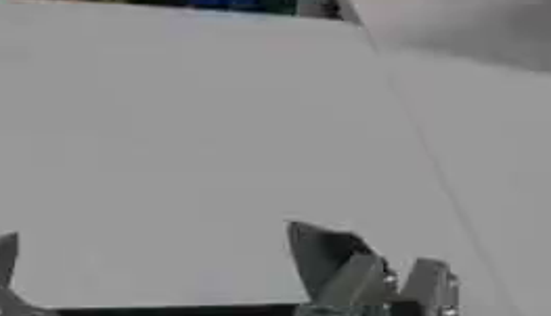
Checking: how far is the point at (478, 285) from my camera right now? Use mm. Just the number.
384
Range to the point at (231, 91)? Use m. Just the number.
0.520
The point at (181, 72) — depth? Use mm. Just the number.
532
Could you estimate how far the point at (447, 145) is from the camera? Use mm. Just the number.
498
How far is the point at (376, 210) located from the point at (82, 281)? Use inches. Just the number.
7.0
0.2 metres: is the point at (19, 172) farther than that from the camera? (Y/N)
Y
